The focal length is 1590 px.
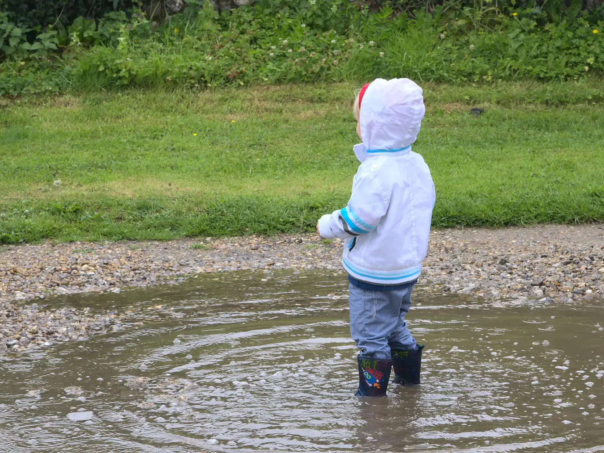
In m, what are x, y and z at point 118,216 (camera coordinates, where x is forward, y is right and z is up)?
(15.72, -1.81, 0.10)

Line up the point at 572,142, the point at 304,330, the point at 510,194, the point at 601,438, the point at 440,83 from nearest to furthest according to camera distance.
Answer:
the point at 601,438
the point at 304,330
the point at 510,194
the point at 572,142
the point at 440,83

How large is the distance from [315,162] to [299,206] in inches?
138

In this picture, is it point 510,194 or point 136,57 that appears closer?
point 510,194

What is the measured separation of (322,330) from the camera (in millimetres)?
9999

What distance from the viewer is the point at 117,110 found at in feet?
74.4

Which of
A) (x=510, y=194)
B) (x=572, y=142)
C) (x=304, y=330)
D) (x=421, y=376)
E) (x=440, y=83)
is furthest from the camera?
(x=440, y=83)

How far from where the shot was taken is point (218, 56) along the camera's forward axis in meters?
24.5

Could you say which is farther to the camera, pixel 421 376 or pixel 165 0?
pixel 165 0

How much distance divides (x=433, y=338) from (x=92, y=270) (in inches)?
162

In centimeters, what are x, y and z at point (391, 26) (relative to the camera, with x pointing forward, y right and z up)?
(2553, 143, 321)

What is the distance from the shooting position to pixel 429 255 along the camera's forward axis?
13.6 metres

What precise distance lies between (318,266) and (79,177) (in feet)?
18.8

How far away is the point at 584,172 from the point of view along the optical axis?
17486mm

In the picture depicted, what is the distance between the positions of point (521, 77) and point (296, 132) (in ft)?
13.9

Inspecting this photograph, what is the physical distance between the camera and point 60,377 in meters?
8.45

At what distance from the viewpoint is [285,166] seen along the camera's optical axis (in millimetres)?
19019

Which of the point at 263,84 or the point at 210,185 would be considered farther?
the point at 263,84

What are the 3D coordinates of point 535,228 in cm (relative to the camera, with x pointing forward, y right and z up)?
(1491, 219, -2)

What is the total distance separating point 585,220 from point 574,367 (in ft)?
22.4

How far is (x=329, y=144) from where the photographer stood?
20.4 metres

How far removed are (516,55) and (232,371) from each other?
53.5 ft

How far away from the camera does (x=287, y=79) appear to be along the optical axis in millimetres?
24113
